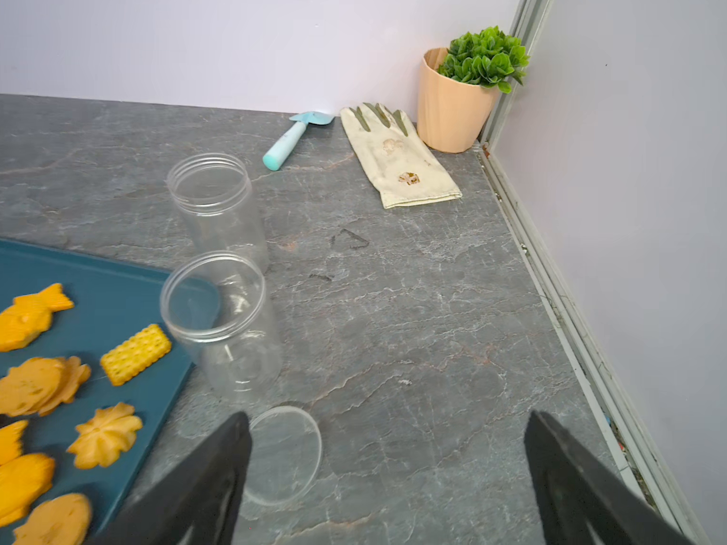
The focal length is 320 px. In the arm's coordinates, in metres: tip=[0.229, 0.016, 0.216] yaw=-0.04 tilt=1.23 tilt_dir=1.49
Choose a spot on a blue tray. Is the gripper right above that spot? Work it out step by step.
Blue tray: pixel (119, 296)
Where the gripper would land: (357, 522)
Offset right in the picture ≈ -0.259 m
Offset up in the picture ≈ 0.164 m
Picture right, in the arm's axes = (cos(yaw), sin(yaw)) = (cos(-0.04), sin(-0.04)) = (0.999, -0.040)
Picture up, in the arm's axes = (-sin(yaw), cos(yaw)) = (0.040, 0.999)
Move = offset right × picture right + offset up × picture up = -0.259 × (0.999, -0.040) + 0.164 × (0.040, 0.999) = (-0.252, 0.174) m
New position = tip + move = (0.229, 0.016) + (-0.252, 0.174) = (-0.023, 0.190) m
Length of the move = √((-0.252)² + 0.174²) = 0.306 m
Lined up (within 0.02 m)? 0.306 ≥ 0.02, so no
